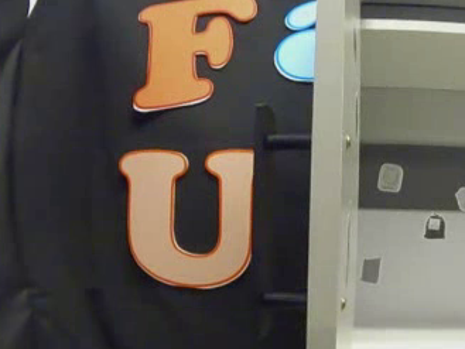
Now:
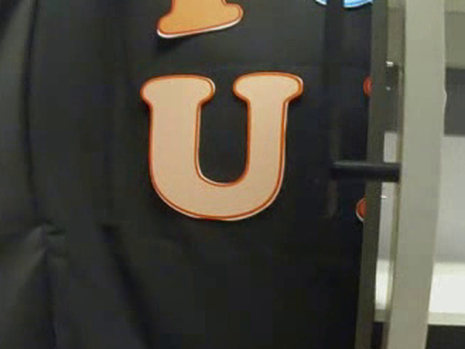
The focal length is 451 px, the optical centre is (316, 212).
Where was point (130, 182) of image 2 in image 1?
[111, 250]
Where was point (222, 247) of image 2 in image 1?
[198, 313]
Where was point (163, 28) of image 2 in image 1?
[139, 102]
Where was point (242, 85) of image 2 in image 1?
[213, 161]
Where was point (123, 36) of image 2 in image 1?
[101, 106]
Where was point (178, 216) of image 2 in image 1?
[156, 284]
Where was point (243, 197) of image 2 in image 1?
[216, 267]
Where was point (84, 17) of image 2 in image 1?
[64, 86]
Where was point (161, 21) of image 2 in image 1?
[137, 95]
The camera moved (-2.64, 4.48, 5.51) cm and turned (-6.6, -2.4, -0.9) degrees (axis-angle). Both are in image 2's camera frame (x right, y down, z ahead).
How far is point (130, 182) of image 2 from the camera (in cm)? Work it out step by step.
Same point in image 1: (111, 250)
Lens distortion: too large to triangulate
Estimated depth ≈ 83.4 cm
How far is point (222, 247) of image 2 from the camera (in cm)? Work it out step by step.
Same point in image 1: (198, 313)
Lens distortion: too large to triangulate
Estimated depth ≈ 82.2 cm
